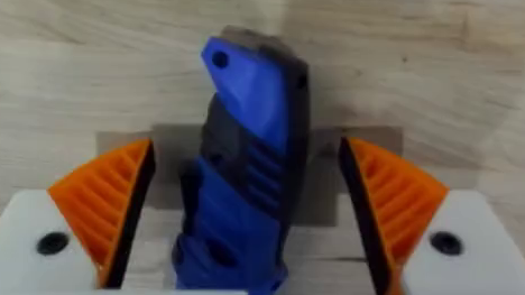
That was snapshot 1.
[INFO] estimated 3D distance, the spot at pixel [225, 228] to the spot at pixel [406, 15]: 0.127 m
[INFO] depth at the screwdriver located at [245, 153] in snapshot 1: 0.188 m
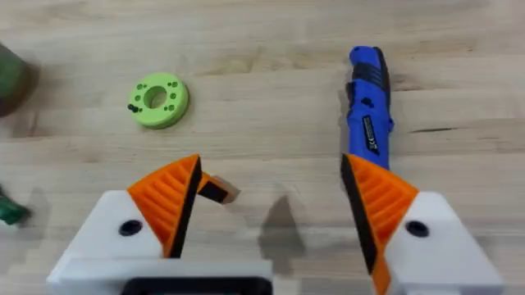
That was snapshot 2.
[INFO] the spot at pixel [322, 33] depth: 0.458 m
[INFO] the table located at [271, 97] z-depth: 0.438 m
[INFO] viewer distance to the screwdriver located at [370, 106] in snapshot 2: 0.367 m
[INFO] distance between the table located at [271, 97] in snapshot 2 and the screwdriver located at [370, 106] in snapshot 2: 0.141 m
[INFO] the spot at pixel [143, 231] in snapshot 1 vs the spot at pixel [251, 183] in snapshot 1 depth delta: 0.030 m
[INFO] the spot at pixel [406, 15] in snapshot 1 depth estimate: 0.184 m
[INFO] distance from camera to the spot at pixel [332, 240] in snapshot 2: 0.364 m
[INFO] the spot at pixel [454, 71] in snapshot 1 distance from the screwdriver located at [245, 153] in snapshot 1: 0.103 m
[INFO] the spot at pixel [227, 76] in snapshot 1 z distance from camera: 0.182 m
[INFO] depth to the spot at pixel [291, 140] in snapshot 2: 0.412 m
